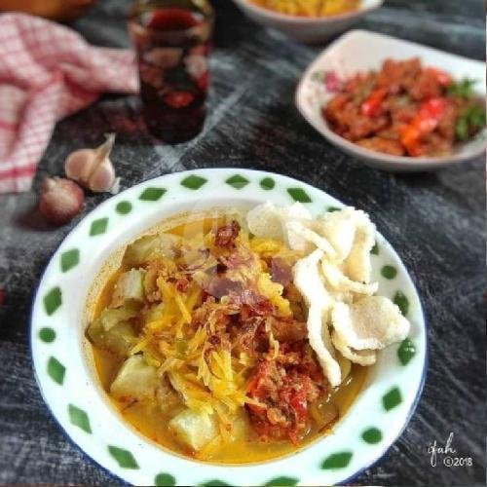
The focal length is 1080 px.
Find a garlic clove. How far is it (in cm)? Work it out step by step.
Pixel: (94, 168)
Endpoints: (75, 151), (118, 189)
Apparent size = √((118 - 75)² + (189 - 151)²) = 57 px
Actual size ≈ 2.9 cm
Distance from the camera = focal length × actual size / apparent size = 1080 × 2.9 / 57 = 54.9 cm
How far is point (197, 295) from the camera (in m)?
0.497
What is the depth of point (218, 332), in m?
0.492
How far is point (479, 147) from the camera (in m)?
0.590
